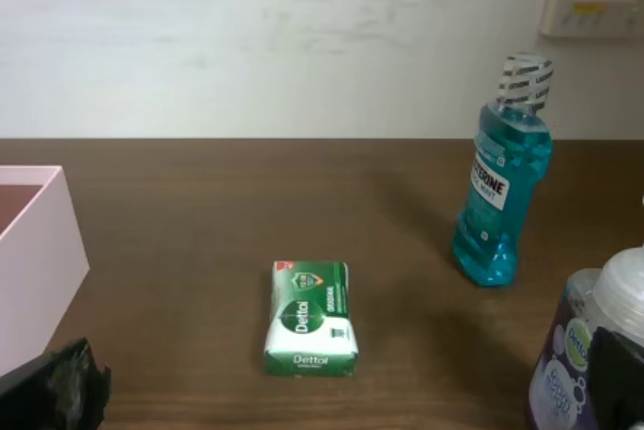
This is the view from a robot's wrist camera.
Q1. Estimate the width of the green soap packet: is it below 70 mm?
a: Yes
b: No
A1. a

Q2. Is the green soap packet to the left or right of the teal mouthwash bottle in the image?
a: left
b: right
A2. a

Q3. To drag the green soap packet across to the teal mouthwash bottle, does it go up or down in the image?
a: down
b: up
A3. b

